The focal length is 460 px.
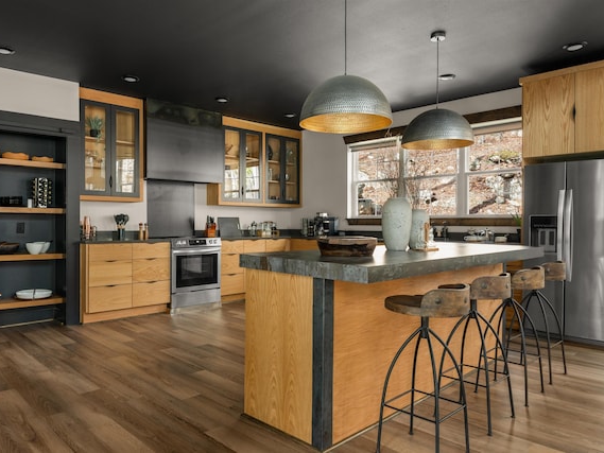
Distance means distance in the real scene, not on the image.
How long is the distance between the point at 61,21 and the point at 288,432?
3416 millimetres

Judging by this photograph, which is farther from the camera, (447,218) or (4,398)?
(447,218)

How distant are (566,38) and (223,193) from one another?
14.7ft

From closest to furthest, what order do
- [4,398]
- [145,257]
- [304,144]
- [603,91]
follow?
[4,398], [603,91], [145,257], [304,144]

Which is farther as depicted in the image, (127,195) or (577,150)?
(127,195)

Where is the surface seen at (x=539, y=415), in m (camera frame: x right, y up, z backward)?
(1.41, -1.12, -2.78)

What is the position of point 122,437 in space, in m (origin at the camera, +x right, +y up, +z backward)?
(-0.94, -1.11, -2.41)

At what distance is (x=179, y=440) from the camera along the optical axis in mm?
2386

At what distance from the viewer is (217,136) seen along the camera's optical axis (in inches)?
256

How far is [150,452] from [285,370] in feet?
2.52

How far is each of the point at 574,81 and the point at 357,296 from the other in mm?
3448

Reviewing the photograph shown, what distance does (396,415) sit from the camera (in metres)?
2.77

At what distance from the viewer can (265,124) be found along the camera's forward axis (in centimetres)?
724

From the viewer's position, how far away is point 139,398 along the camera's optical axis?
2.94 metres

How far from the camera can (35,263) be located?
5.19 m

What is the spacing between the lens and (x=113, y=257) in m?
5.18

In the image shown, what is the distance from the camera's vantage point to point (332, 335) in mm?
2356

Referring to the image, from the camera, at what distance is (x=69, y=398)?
2926mm

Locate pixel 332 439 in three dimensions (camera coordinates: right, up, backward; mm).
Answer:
(157, -1092, -2380)

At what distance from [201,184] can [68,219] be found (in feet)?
6.87

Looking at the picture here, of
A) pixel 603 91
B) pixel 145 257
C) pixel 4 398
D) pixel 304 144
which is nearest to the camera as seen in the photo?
pixel 4 398

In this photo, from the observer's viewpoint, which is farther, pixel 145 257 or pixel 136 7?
pixel 145 257

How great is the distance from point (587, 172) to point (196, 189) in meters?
4.75
